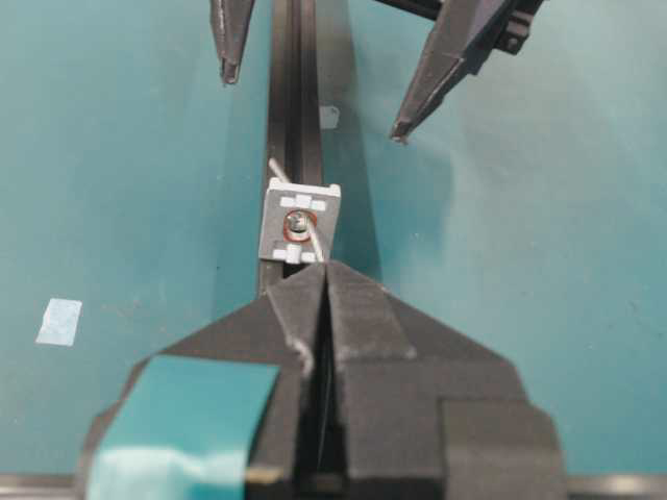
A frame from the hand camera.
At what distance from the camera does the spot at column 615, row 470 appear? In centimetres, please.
20.8 cm
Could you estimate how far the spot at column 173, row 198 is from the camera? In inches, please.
10.1 in
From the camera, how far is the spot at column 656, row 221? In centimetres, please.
29.9 cm
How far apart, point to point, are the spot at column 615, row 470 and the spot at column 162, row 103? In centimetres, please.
22.7 cm
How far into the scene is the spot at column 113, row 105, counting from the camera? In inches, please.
11.4 in
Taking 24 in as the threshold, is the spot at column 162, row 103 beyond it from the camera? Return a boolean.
false
